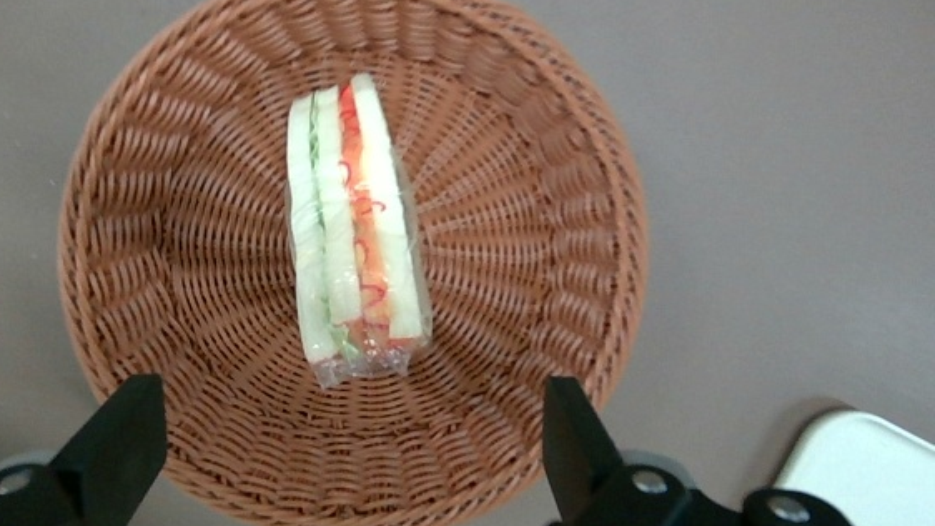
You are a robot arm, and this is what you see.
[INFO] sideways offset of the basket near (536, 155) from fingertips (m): right 0.085
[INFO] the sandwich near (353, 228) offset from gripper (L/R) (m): left 0.009
